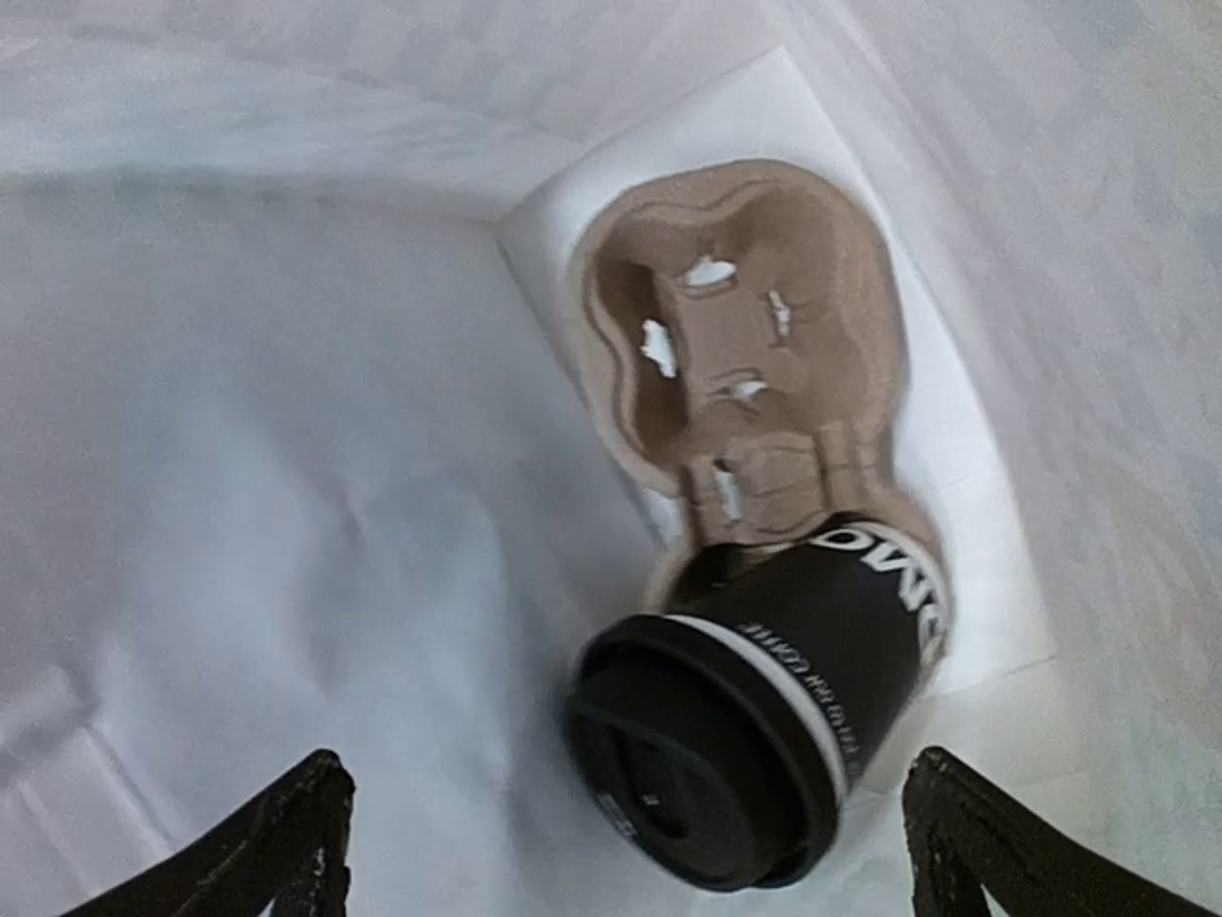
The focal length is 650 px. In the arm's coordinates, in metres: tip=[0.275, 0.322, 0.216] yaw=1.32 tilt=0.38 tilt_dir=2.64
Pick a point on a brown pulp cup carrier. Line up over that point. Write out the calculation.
Brown pulp cup carrier: pixel (736, 329)
Spot straight below the gripper: (601, 648)
Gap right in the image ≈ 0.049 m
Gap up in the image ≈ 0.090 m
Image right, in the arm's axes = (cos(yaw), sin(yaw)) = (cos(1.32), sin(1.32)) = (0.248, 0.969)
Image up, in the arm's axes = (-sin(yaw), cos(yaw)) = (-0.969, 0.248)
Move = gap right × image right + gap up × image up = 0.049 × (0.248, 0.969) + 0.090 × (-0.969, 0.248) = (-0.075, 0.070) m
Target = tip + move = (0.275, 0.322) + (-0.075, 0.070) = (0.200, 0.392) m
Length of the move = √((-0.075)² + 0.070²) = 0.103 m
Lined up before moving (within 0.02 m)? 0.103 ≥ 0.02, so no
